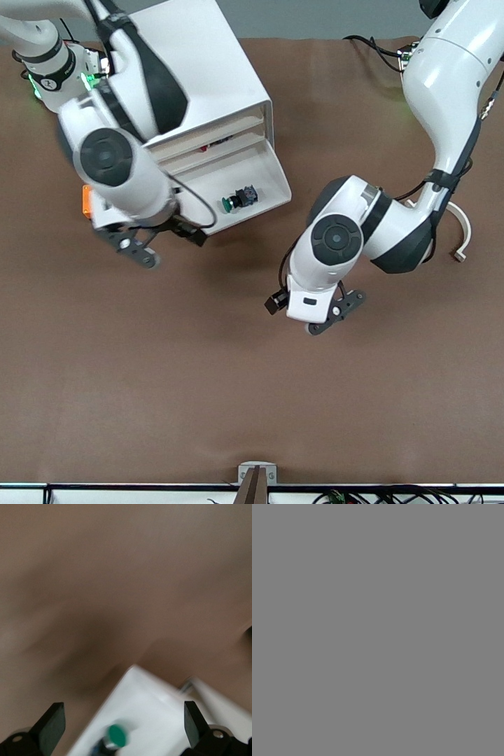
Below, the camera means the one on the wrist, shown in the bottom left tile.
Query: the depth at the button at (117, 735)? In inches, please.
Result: approximately 11.2 inches
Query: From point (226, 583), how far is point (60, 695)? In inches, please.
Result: approximately 15.1 inches
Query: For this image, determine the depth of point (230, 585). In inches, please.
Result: approximately 14.0 inches
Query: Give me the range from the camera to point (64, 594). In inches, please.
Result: approximately 14.4 inches
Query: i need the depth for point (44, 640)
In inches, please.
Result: approximately 15.2 inches
